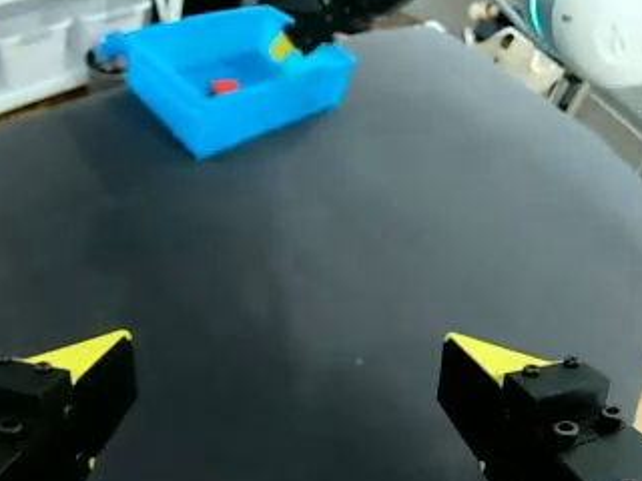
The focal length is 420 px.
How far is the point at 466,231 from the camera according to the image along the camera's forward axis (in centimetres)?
44.6

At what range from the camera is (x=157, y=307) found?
295 millimetres

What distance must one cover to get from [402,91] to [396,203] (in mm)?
261

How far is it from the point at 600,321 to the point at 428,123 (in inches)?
14.11

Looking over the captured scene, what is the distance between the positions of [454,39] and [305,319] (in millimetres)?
822

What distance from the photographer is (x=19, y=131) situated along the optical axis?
35.1 centimetres

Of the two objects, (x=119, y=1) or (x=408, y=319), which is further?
(x=119, y=1)

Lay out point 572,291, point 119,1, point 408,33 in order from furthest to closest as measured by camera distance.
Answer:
1. point 119,1
2. point 408,33
3. point 572,291

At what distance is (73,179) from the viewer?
0.338 meters

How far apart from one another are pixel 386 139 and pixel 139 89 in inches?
11.97

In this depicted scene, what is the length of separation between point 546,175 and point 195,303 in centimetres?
54.2

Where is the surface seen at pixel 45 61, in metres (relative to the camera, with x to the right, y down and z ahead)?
(-0.972, -0.608, 1.160)

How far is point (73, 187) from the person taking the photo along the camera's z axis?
333 mm

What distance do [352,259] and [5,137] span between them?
37.3cm

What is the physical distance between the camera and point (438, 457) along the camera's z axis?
0.916 ft

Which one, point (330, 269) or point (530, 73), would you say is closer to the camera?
point (330, 269)

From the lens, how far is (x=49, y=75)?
1.216m

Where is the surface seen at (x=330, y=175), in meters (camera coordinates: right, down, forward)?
(0.010, -0.068, 0.440)

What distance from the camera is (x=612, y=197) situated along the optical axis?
61.8cm

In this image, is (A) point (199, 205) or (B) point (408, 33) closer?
(A) point (199, 205)

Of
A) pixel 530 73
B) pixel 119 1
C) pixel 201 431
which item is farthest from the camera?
pixel 530 73

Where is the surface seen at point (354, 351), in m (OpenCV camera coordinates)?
(0.026, 0.087, 0.321)

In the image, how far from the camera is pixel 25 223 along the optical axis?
294 mm
